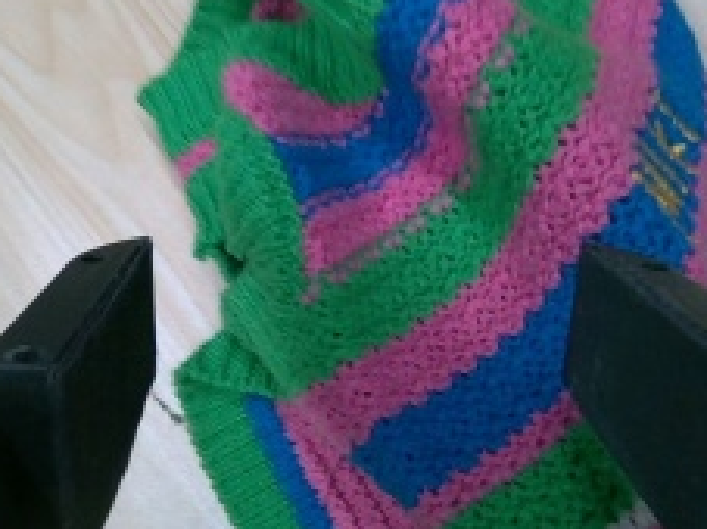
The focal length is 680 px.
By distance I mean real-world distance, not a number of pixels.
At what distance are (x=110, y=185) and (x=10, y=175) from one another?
36mm

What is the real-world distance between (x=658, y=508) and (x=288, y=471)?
10.4 cm

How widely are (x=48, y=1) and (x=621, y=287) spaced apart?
8.06 inches

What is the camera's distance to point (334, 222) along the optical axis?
145 mm

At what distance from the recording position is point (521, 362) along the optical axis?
13.1cm

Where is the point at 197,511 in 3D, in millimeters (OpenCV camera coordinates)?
(-40, 63, 173)

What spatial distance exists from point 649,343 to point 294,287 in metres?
0.08

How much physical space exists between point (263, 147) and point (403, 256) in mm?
39

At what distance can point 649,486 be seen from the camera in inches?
3.23

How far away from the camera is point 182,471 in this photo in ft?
0.57

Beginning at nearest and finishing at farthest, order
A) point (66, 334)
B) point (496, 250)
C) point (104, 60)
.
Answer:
1. point (66, 334)
2. point (496, 250)
3. point (104, 60)

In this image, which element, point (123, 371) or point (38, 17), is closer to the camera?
point (123, 371)

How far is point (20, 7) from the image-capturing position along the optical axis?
0.703 ft

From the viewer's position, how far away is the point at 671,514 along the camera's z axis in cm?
7.8

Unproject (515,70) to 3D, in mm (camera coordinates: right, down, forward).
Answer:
(30, -36, 128)

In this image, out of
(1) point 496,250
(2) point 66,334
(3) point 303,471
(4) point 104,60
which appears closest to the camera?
(2) point 66,334

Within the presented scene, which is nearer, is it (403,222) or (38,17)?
(403,222)

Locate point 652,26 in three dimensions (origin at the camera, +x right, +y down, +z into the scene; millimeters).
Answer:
(66, -53, 154)

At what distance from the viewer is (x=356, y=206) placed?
0.480ft

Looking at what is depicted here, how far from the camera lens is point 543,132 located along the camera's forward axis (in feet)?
0.41

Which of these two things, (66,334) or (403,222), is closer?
(66,334)

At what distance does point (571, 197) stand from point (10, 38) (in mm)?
187

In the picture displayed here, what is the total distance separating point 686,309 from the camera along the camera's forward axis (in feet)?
0.26
